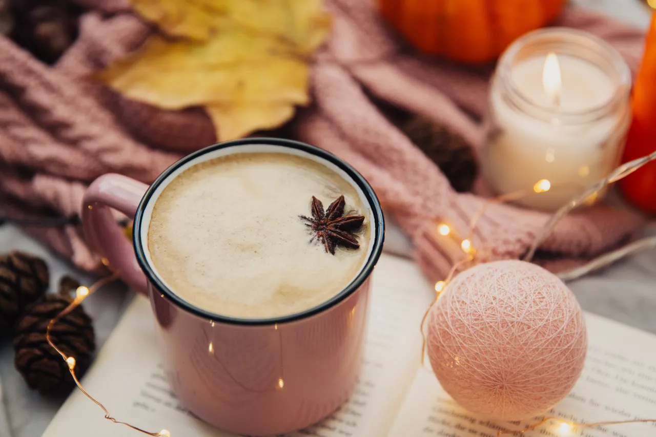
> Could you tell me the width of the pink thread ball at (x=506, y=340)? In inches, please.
2.3
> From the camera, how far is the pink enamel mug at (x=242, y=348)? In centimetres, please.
34.6
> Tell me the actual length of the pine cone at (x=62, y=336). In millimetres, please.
49
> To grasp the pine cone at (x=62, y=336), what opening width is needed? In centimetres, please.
3.2
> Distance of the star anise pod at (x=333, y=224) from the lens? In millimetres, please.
362
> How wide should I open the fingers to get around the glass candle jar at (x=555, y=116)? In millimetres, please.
64
